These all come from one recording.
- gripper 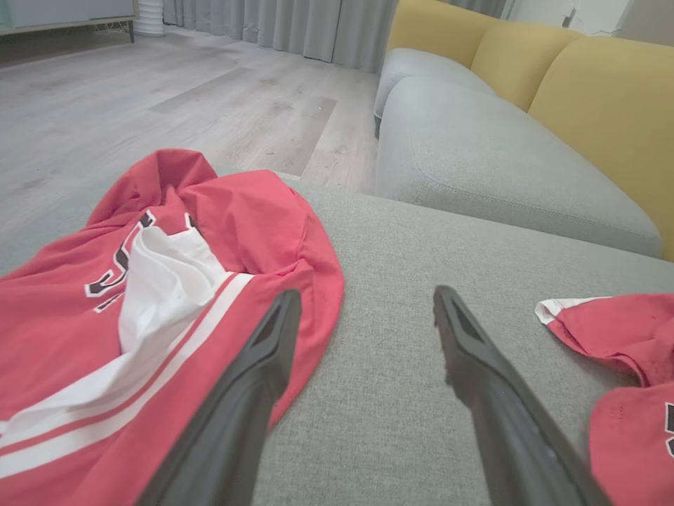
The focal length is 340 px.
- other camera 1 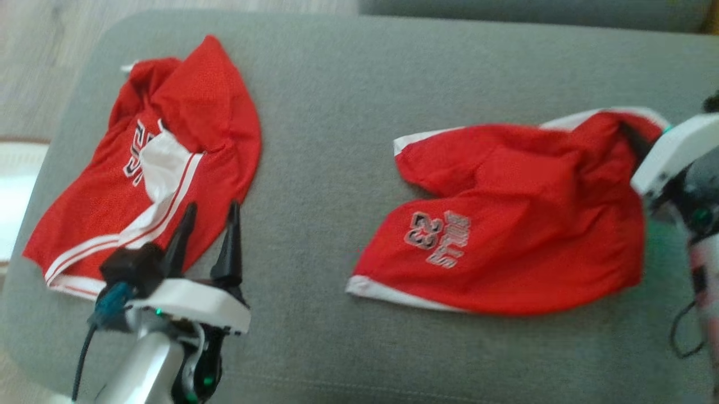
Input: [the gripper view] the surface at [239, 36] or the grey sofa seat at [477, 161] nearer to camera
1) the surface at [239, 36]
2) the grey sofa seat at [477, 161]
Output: 2) the grey sofa seat at [477, 161]
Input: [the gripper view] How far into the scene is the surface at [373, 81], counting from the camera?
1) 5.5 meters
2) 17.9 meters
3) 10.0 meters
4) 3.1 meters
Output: 4) 3.1 meters
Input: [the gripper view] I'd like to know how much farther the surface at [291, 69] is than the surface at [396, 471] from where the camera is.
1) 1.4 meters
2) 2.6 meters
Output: 2) 2.6 meters
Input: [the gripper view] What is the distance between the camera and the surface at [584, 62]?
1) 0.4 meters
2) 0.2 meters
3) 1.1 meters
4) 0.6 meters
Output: 3) 1.1 meters
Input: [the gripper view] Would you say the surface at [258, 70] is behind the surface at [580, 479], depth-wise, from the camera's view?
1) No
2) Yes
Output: 2) Yes
